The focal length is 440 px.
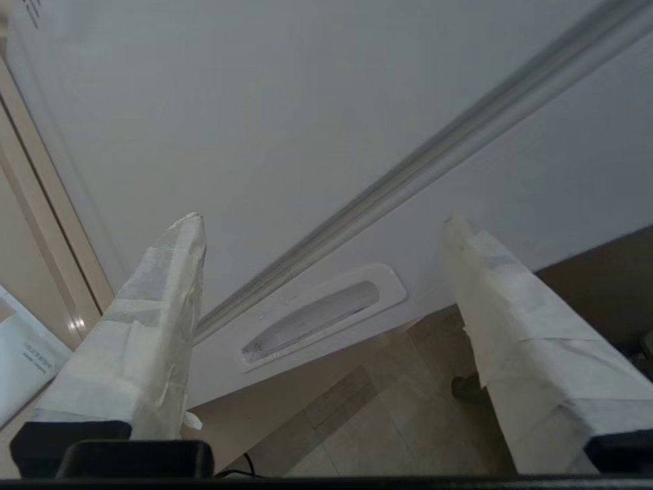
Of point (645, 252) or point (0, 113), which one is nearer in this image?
point (0, 113)

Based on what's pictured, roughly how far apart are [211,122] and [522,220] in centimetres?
14.8

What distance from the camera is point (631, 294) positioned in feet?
7.19

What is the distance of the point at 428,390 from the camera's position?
79.90 inches

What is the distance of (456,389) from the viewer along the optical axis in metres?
2.10

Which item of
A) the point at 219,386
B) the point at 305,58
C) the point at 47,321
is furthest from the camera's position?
the point at 47,321

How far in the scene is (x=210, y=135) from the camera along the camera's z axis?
21.9 centimetres

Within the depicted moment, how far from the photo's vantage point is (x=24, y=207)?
391 millimetres

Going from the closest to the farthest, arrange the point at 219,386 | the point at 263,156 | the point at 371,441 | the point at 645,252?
the point at 263,156 → the point at 219,386 → the point at 371,441 → the point at 645,252

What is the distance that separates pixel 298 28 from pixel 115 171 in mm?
207

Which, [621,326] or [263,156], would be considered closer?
[263,156]

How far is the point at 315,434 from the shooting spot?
1.61 m

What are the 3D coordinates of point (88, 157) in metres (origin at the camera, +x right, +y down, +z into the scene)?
(-0.190, -0.070, 0.340)

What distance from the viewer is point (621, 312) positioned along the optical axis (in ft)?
7.34

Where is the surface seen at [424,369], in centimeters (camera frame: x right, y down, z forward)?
(43.5, 56.7, 205.8)

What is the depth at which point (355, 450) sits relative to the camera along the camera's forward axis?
1.69 meters

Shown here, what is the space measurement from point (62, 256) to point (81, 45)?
18.4 cm

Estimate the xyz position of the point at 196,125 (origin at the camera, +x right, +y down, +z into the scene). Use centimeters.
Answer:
(-6.7, -6.1, 22.5)

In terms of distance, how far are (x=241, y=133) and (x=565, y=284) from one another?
8.149ft

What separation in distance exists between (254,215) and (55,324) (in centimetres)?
26.8

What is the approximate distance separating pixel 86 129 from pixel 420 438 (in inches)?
74.99

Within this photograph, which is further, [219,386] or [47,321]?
[47,321]

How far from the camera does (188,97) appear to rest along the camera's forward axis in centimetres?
22.3
